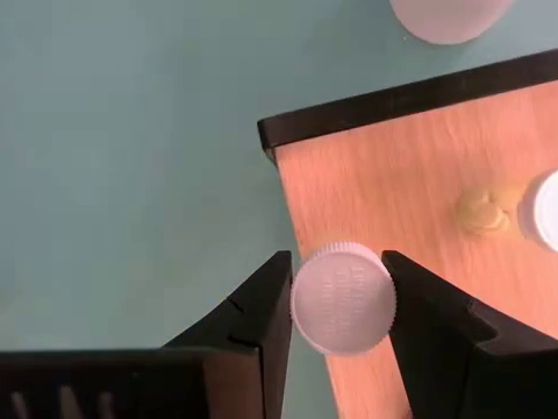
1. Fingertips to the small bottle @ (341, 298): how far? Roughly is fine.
19 mm.
